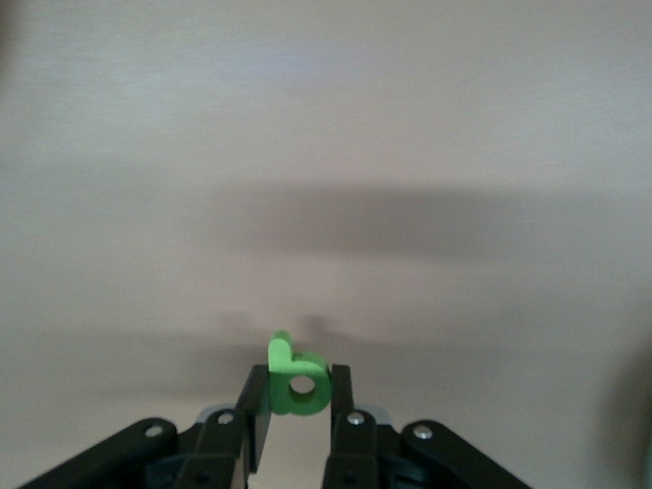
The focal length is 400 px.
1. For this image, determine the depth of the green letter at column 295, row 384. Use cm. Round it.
Looks like 16 cm.
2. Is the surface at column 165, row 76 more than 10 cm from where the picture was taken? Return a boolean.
True
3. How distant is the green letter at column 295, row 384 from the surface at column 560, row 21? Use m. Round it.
Around 0.19 m, point to point.
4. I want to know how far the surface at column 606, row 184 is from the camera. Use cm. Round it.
Close to 18 cm.
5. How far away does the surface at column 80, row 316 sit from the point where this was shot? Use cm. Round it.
Depth: 18 cm.
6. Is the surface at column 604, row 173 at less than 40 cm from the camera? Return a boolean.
True
